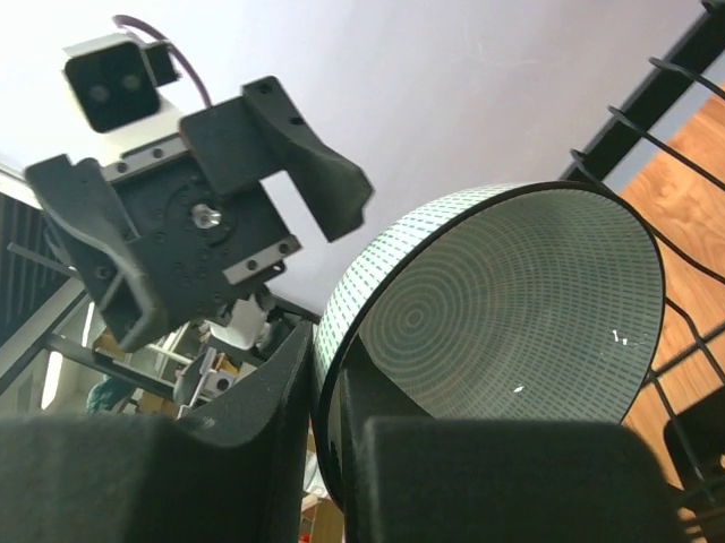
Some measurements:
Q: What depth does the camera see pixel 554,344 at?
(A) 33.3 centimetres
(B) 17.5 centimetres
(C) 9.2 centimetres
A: B
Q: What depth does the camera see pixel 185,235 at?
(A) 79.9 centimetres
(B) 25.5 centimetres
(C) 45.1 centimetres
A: B
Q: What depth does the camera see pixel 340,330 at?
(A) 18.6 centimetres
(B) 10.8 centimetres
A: B
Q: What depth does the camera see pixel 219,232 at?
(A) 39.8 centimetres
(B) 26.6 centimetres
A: B
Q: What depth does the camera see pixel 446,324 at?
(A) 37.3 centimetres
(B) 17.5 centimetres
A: B
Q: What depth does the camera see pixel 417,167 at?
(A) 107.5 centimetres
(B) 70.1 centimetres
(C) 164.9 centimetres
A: B
